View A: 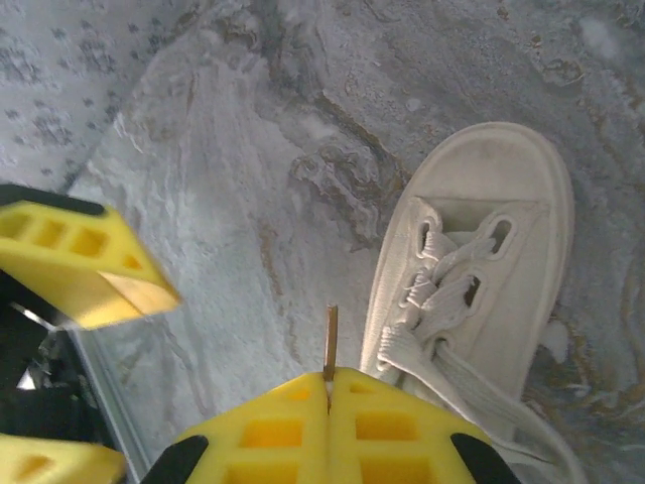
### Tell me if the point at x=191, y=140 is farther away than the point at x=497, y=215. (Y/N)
Y

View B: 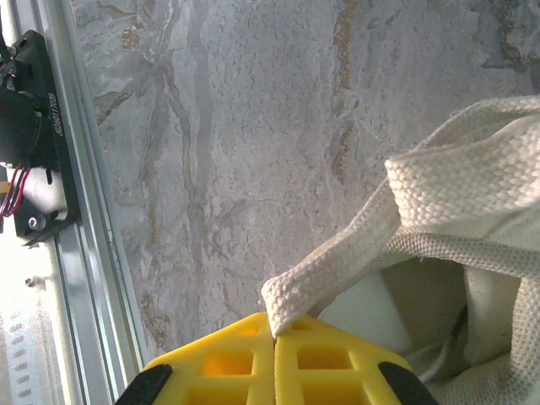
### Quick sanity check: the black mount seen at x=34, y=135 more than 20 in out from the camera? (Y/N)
N

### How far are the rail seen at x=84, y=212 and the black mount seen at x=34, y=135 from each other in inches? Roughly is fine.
3 in

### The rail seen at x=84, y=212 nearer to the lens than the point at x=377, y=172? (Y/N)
N

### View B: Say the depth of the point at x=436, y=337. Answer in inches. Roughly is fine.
6 in

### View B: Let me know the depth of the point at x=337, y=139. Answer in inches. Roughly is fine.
7 in

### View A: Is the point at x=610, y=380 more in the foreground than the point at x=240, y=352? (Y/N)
Y

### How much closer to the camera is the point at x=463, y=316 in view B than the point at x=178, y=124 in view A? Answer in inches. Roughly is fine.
11 in

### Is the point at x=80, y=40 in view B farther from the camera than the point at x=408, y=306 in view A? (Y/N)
Y

